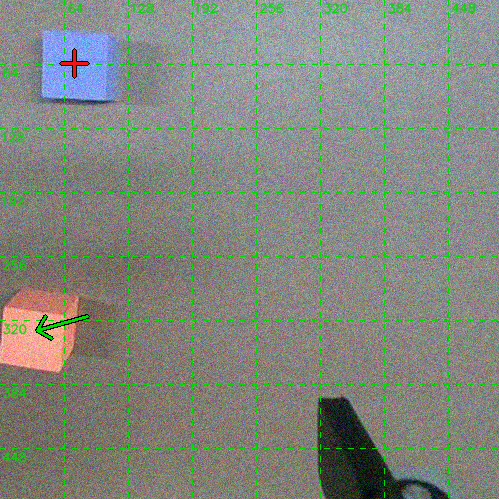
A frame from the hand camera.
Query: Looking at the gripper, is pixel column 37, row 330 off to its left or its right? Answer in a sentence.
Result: Relative to the end effector, pixel column 37, row 330 falls on the left.
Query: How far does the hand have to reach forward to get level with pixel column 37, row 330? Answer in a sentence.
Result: The forward distance from the fingertips along the tool axis to pixel column 37, row 330 is 40.8 centimeters.
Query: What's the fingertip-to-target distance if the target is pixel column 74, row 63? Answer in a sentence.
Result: Pixel column 74, row 63 is located 42.0 centimeters from the end effector's fingertips.
